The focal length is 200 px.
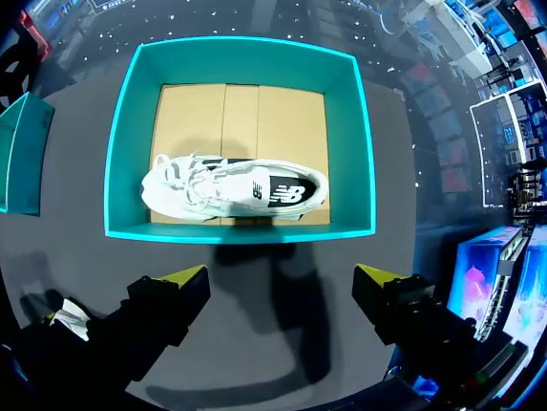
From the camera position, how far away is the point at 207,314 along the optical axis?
1.152 feet

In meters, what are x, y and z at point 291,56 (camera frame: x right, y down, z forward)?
(0.028, -0.249, 0.273)

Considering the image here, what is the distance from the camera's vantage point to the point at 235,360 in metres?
0.36

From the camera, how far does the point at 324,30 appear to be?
1.343 ft

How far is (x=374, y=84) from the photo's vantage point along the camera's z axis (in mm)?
431

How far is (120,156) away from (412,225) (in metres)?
0.64

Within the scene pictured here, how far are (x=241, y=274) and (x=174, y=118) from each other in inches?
13.01

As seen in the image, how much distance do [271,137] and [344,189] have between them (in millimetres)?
167

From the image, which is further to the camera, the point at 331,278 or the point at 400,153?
the point at 400,153

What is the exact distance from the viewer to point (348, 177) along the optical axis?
0.32 metres

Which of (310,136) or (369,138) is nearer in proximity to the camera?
(369,138)

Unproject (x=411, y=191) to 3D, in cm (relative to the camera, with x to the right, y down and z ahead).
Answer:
(36.6, -3.3, 44.6)

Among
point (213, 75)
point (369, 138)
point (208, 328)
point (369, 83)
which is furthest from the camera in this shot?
point (369, 83)

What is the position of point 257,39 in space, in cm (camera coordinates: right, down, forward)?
(-2.8, -25.2, 23.2)

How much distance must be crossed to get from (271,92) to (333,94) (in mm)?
127

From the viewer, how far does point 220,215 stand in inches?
11.35

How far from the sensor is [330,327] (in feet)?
1.31

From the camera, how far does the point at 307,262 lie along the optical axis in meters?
0.39

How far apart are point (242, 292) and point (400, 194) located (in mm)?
431

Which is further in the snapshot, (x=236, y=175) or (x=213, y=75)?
(x=213, y=75)

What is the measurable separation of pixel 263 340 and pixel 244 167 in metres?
0.36

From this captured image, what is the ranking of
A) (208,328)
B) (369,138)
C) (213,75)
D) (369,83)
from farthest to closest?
(369,83)
(208,328)
(213,75)
(369,138)

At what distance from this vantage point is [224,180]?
0.27 m
